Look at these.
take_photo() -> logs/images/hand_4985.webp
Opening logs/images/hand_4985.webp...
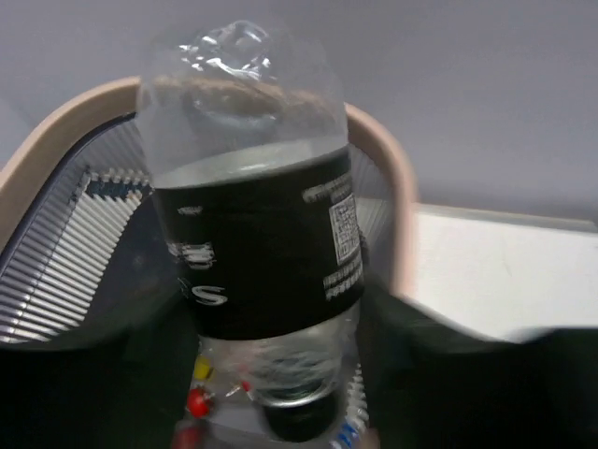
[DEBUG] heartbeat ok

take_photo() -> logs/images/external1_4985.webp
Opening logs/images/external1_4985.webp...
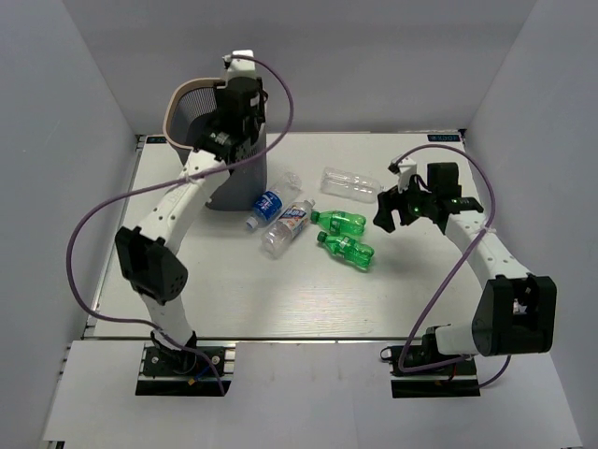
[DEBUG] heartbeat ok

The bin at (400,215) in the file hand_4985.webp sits 0.21 m from the camera.
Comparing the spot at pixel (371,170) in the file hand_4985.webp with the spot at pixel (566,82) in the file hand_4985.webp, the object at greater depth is the spot at pixel (566,82) in the file hand_4985.webp.
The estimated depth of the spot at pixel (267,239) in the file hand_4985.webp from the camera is 0.10 m.
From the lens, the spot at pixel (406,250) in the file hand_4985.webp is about 0.19 m away.
